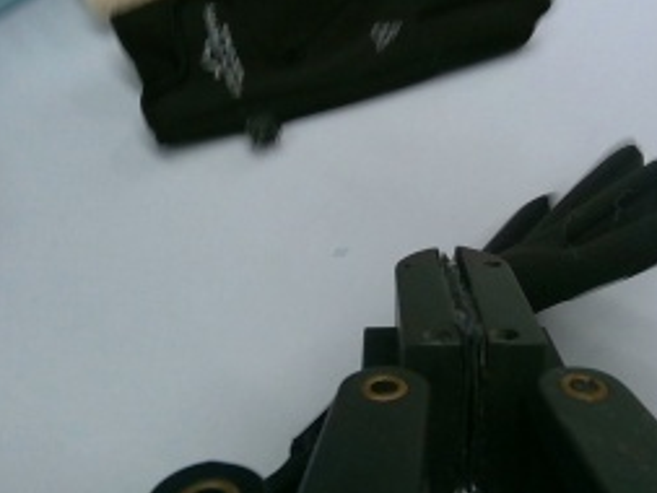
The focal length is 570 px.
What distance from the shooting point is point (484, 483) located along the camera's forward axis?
77mm

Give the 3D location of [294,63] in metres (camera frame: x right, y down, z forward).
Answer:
(-0.015, -0.085, 0.270)

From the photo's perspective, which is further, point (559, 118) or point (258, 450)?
point (559, 118)

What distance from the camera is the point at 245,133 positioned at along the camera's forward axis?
266 millimetres

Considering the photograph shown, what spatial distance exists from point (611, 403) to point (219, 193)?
20.6 cm

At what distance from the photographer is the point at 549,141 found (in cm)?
24.2

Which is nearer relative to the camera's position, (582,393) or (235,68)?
(582,393)

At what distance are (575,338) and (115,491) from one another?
6.38 inches

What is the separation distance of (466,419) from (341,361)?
12.3 centimetres

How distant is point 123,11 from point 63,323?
0.149m

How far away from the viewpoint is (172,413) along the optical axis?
7.83 inches

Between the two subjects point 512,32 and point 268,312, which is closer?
point 268,312

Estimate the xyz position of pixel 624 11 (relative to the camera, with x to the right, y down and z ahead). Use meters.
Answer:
(0.157, -0.125, 0.285)

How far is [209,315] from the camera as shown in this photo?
0.218 metres

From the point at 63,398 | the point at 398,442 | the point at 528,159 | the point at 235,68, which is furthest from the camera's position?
the point at 235,68

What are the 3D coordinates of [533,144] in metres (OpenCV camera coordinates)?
(0.091, -0.046, 0.242)

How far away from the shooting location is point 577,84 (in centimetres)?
25.9

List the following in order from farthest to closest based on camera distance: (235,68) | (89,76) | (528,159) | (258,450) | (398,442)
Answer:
(89,76)
(235,68)
(528,159)
(258,450)
(398,442)

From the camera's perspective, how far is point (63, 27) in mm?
326

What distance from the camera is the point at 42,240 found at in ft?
0.814

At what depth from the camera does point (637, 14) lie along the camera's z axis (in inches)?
11.14

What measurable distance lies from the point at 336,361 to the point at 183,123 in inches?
5.16

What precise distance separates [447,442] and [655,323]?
150 millimetres
